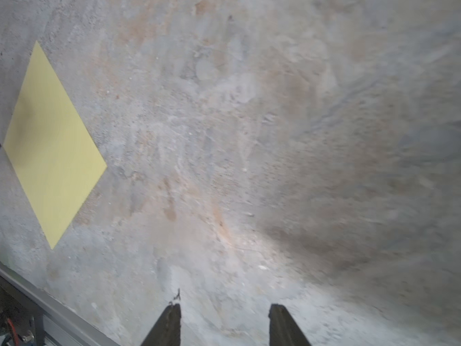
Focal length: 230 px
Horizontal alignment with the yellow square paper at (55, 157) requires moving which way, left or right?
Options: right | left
left
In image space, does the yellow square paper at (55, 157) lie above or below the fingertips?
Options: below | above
above
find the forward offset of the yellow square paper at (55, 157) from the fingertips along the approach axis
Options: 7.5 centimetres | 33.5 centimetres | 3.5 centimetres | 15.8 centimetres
15.8 centimetres
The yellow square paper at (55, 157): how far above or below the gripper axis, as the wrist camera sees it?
up: 0.5 centimetres
